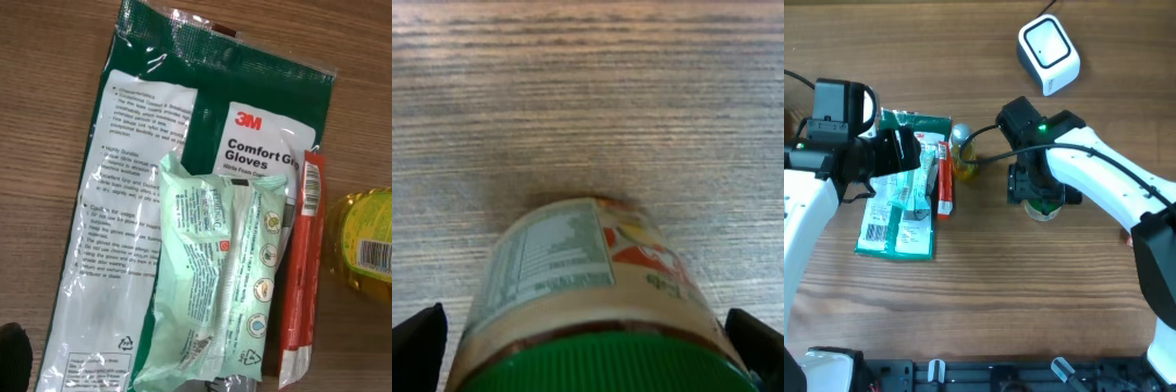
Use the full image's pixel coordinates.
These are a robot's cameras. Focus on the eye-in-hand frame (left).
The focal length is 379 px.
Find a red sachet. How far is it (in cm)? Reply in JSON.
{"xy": [303, 268], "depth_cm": 23.2}
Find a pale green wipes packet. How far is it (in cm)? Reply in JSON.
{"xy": [208, 280], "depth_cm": 19.1}
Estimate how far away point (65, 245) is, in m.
0.22
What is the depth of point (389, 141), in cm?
26.6
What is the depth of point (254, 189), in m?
0.21
